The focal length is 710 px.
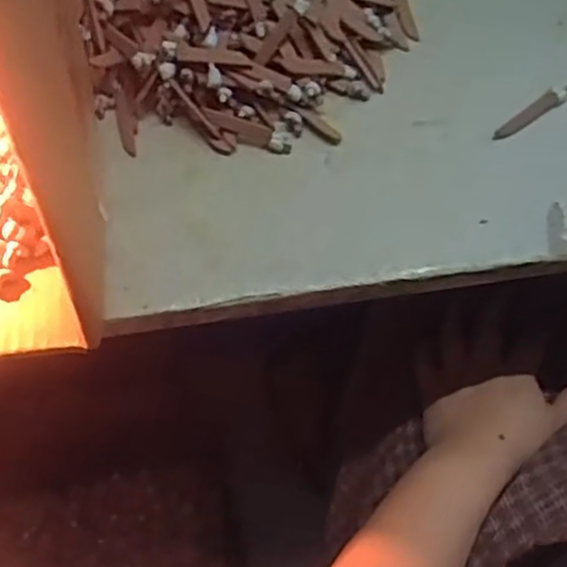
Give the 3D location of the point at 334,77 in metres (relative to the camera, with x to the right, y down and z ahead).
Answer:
(0.029, -0.124, 0.473)

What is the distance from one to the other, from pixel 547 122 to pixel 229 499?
25.03 inches

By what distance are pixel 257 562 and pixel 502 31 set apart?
68.2cm

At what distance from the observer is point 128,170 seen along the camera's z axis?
17.60 inches

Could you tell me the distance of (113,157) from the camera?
448 millimetres

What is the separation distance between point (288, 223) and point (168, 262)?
7.5cm

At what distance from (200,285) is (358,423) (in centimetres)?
58.1

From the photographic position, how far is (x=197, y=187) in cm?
44.4

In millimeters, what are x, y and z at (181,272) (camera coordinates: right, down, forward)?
(-60, -5, 415)

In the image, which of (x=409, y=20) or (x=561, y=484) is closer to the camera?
(x=561, y=484)

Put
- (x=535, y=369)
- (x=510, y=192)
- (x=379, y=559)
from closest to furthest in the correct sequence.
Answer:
(x=379, y=559) → (x=510, y=192) → (x=535, y=369)

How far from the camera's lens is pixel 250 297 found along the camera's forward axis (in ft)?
1.351

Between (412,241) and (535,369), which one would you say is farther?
(535,369)

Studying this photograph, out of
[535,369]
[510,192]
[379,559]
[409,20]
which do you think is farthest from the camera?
[535,369]

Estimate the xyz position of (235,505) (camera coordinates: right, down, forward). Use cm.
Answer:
(-6.4, 29.8, 92.9)

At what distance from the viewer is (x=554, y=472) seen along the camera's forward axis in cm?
45.9

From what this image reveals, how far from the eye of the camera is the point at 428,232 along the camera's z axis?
44.0cm

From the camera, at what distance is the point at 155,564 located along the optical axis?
34.63 inches

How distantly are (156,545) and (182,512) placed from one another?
0.180ft

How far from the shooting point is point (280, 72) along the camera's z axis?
46.3 cm

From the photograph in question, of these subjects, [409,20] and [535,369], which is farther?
[535,369]

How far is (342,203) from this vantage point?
44.4 centimetres

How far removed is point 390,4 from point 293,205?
15.7 cm
